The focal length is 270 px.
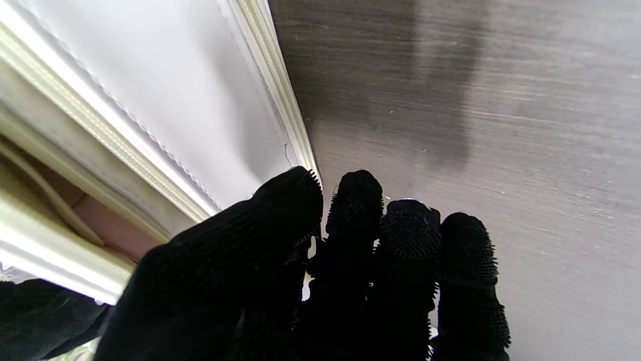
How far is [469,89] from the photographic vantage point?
10.1 cm

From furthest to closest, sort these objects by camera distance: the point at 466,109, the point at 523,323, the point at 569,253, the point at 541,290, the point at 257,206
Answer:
the point at 523,323, the point at 541,290, the point at 569,253, the point at 466,109, the point at 257,206

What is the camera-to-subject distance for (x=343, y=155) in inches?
6.88

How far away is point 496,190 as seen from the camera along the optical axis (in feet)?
0.449

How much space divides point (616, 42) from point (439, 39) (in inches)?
1.79

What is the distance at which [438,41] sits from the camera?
93mm

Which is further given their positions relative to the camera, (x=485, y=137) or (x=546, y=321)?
(x=546, y=321)

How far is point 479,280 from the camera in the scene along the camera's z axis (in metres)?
0.094

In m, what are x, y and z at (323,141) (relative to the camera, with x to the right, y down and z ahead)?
(0.006, -0.031, 0.173)

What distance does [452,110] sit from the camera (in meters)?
0.112

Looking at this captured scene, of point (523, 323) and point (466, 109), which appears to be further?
point (523, 323)

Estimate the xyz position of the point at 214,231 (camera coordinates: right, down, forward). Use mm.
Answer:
(-25, 10, 68)

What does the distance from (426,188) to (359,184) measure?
7.5 centimetres

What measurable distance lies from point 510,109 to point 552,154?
28 mm

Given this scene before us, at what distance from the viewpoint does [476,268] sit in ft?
0.312

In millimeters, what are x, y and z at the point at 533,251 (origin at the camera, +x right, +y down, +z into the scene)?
(131, 36, 162)

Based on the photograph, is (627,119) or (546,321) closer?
(627,119)

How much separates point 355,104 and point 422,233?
0.237 ft

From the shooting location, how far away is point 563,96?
0.088 metres

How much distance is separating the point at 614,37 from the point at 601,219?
0.087 meters

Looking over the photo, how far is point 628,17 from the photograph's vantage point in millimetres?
66

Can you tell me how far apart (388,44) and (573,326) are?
273mm

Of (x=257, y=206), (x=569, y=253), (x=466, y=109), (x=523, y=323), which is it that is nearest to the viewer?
(x=257, y=206)
